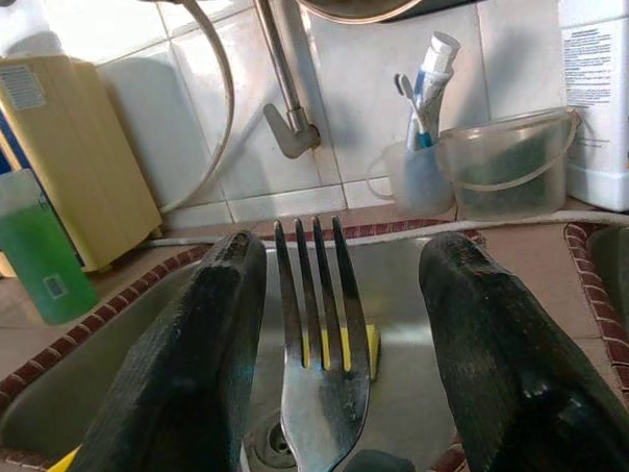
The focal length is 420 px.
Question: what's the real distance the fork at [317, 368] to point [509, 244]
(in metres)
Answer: 0.309 m

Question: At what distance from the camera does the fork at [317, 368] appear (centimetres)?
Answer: 11.9 cm

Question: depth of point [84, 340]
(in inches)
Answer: 17.8 in

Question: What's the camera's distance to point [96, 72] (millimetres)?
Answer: 590 mm

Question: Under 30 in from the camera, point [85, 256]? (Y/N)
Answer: Y

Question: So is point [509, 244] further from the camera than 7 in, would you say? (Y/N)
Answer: Y

